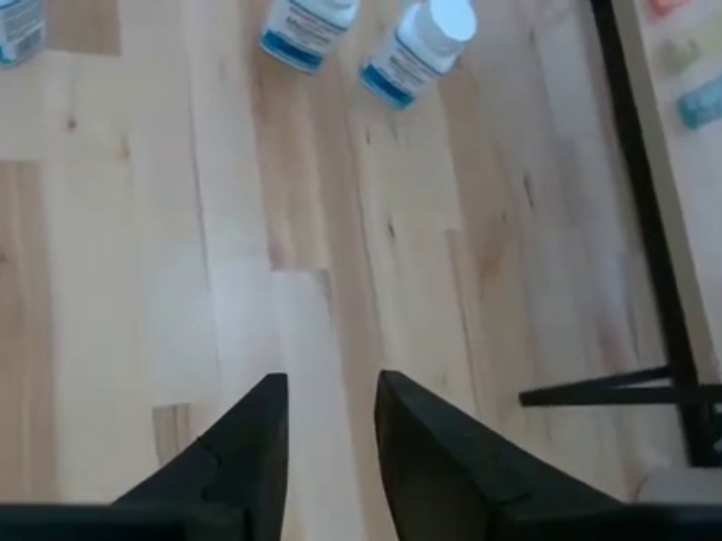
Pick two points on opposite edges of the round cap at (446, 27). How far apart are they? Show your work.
Actual span ~ 4.1 cm
Edges: (416, 27), (475, 27)
Apparent span = 475 - 416 = 59 px
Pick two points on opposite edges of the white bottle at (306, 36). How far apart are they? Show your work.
Actual span ~ 5.6 cm
Edges: (261, 36), (338, 36)
Apparent span = 338 - 261 = 77 px
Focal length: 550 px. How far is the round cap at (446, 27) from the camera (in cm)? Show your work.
Depth = focal length * actual span / apparent span = 550 * 4.1 / 59 = 38.2 cm
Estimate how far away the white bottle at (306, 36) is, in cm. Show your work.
Depth = focal length * actual span / apparent span = 550 * 5.6 / 77 = 40.0 cm
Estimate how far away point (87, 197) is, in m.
0.330
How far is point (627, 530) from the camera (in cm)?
3.9
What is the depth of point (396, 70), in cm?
40.2
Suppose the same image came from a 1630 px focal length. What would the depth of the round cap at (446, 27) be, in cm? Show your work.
Depth = focal length * actual span / apparent span = 1630 * 4.1 / 59 = 113.3 cm
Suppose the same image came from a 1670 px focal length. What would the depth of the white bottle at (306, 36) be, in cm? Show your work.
Depth = focal length * actual span / apparent span = 1670 * 5.6 / 77 = 121.5 cm
